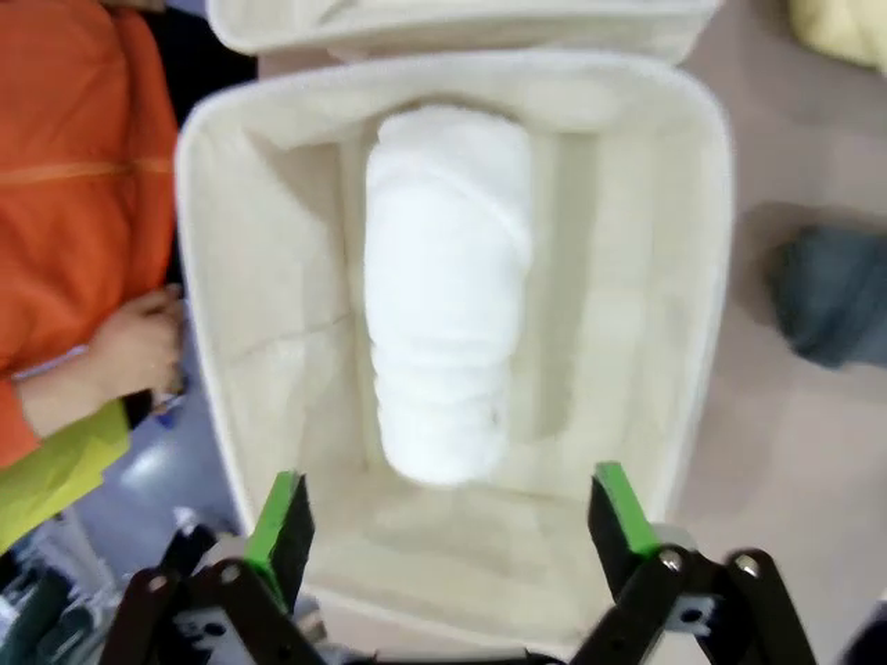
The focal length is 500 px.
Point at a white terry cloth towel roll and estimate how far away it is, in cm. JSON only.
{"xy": [448, 256], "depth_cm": 23.0}
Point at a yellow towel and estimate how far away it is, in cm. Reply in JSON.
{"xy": [63, 471], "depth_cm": 106.3}
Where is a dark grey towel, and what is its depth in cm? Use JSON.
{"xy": [829, 277], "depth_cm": 19.2}
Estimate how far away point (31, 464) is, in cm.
95.7
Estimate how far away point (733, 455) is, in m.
0.304
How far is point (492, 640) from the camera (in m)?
0.248
